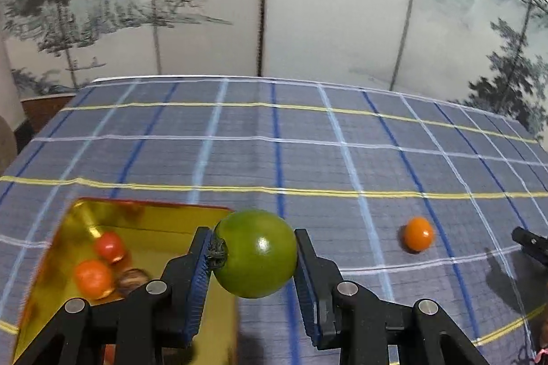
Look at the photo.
Would the red tomato at pixel <110, 247> be in the half of this photo touching the neighbouring image if the neighbour went on the left? yes
Suppose a bug flipped the camera feed horizontally. Would the red tomato at pixel <110, 247> then show up to the right or left of the green tomato at pixel <256, 252>? right
Moving straight at a fixed speed, which of the small orange fruit at pixel <419, 233> or the green tomato at pixel <256, 252> would take the camera more seconds to touch? the small orange fruit
Suppose a depth sensor's output is colored so far things are bright and near things are dark. Which of the small orange fruit at pixel <419, 233> or the green tomato at pixel <256, 252> shows up darker? the green tomato
Would moving the small orange fruit at pixel <419, 233> a bit to the left, as the camera sees it, bring it sideways closer to the green tomato at pixel <256, 252>? yes
Which side edge of the image is the small orange fruit at pixel <419, 233> close to, right or left? right
